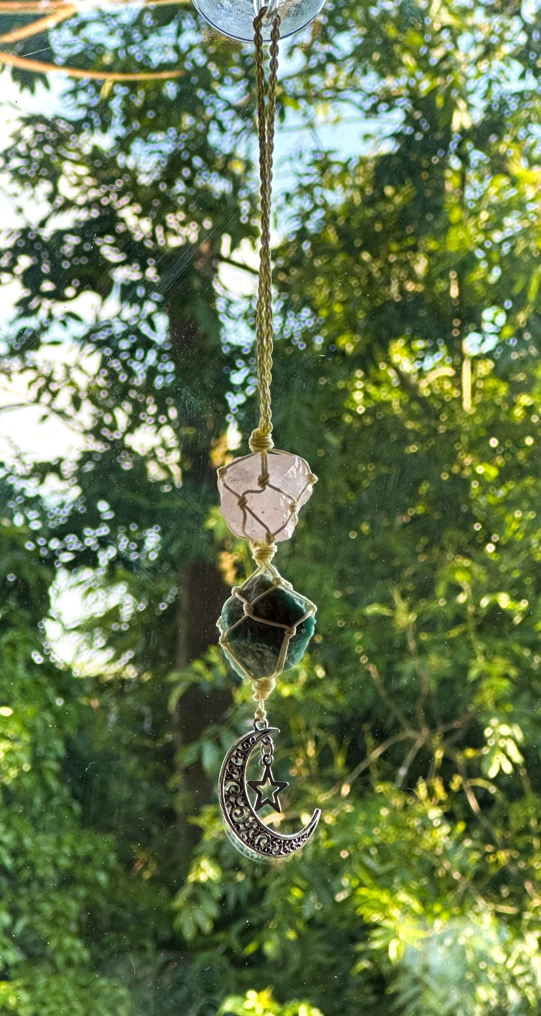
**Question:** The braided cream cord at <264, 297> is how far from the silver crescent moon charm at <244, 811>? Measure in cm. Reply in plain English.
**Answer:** Best guess: 15.2 centimetres.

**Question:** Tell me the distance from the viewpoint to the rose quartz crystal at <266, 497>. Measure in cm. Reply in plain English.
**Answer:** Estimated at 45.0 centimetres.

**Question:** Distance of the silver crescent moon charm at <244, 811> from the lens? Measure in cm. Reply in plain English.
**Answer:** Its depth is about 45.1 centimetres.

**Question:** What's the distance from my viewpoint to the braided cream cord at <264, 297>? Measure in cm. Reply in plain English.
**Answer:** Looks like 43.8 centimetres.

